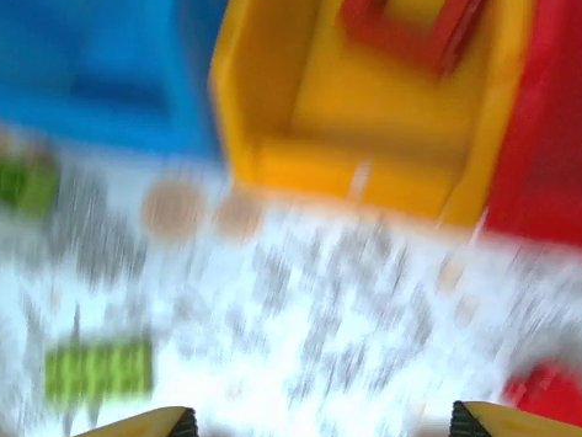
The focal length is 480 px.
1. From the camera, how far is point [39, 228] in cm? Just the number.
31.0
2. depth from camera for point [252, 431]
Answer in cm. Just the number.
25.0
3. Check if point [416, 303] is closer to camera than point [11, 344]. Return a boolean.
True
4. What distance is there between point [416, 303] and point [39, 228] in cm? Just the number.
23.6
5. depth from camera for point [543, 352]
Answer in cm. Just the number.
21.9
